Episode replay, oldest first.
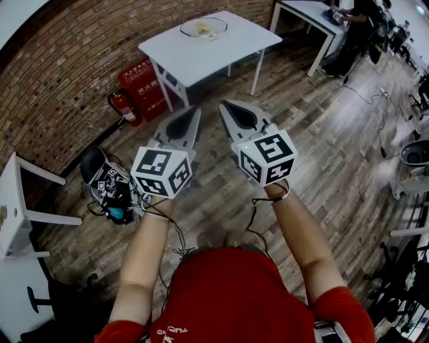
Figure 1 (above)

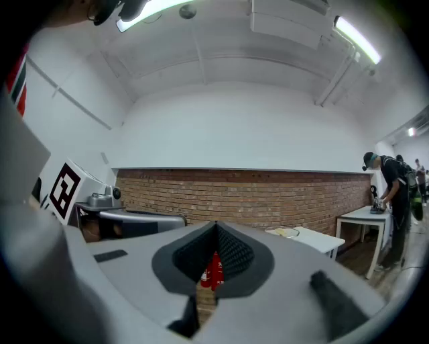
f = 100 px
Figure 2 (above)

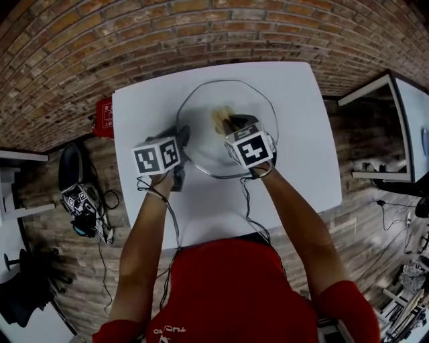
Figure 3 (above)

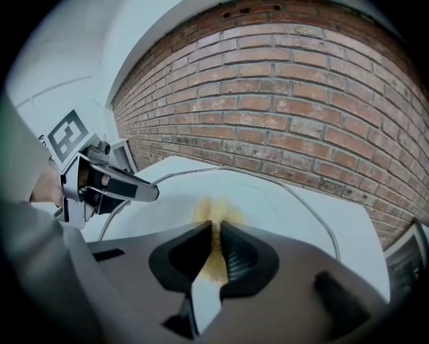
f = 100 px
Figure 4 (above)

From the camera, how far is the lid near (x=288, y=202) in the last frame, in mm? Roughly 208 millimetres.
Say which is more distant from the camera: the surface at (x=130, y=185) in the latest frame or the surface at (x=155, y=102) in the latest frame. The surface at (x=155, y=102) in the latest frame.
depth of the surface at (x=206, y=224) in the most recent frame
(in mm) Roughly 99 millimetres.
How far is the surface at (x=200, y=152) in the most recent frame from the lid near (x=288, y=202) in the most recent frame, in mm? Roughly 455 millimetres.
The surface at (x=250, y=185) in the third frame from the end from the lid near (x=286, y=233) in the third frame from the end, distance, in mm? Roughly 648 millimetres.
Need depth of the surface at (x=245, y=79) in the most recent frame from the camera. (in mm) Roughly 275 millimetres.
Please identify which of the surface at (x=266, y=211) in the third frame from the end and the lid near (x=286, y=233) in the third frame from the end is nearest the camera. The lid near (x=286, y=233) in the third frame from the end.
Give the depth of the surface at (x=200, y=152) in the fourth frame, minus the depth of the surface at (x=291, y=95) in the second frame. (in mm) -820 millimetres.
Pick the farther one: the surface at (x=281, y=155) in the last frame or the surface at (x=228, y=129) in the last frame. The surface at (x=228, y=129) in the last frame.
